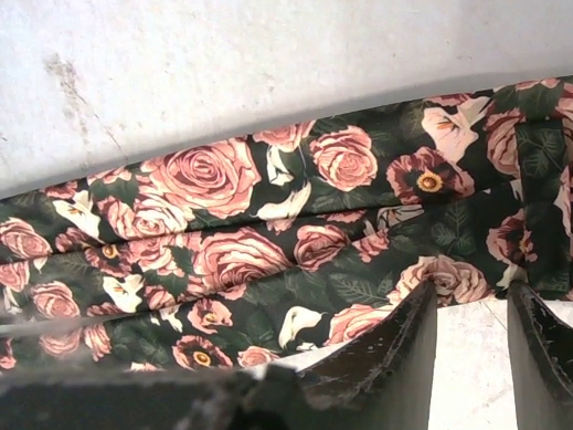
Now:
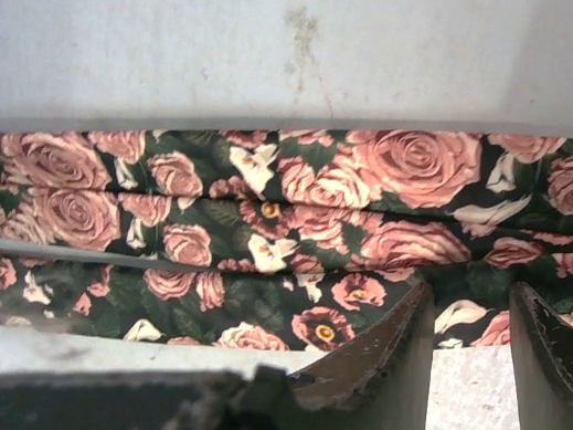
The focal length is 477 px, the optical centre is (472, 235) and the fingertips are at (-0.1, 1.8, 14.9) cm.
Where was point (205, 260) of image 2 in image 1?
[75, 311]
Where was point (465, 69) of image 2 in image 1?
[206, 75]
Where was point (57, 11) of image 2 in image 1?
out of view
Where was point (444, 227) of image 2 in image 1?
[251, 229]
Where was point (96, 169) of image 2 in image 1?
out of view
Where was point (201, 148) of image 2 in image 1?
[30, 209]
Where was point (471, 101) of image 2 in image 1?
[223, 102]
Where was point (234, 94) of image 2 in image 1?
[34, 149]
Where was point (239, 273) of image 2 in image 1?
[113, 318]
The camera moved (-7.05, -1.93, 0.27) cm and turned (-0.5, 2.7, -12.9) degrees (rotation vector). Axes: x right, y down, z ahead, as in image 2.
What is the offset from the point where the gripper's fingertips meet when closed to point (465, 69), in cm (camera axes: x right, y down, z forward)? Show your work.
Same point in image 1: (206, 75)
Lens distortion: small
Corrected for the turn = (206, 75) rotated by (0.5, -2.7, 12.9) degrees = (220, 6)
Disparity in x = 220 - 465 = -245 px
Pixels from centre = 220 - 472 = -252 px
Depth = (focal length * move right - pixels from centre * move ahead) / disparity = (477 * (-7.05) - (-252) * 0.27) / (-245) = (-3362.85 - (-68.04)) / (-245) = -3294.81 / (-245) = 13.4 cm
Right of the camera = (x - centre x) * depth / focal length = (465 - 472) * 13.4 / 477 = -0.2 cm
Down from the camera = (y - centre y) * depth / focal length = (69 - 235) * 13.4 / 477 = -4.7 cm
From the fingertips = (right, down, depth) - fingertips = (-0.2, -4.7, 13.4) - (-0.1, 1.8, 14.9) = (-0.1, -6.5, -1.5) cm
Is that point where the fingertips would close? no
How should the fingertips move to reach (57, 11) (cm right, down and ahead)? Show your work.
Same point in image 1: out of view, so can't triangulate
Depth by eye ≈ 15.3 cm
Right of the camera ≈ -13.5 cm
Down from the camera ≈ -7.3 cm
From the fingertips = (right, down, depth) - fingertips = (-13.5, -7.3, 15.3) - (-0.1, 1.8, 14.9) = (-13.4, -9.1, 0.4) cm
Is that point where the fingertips would close? no
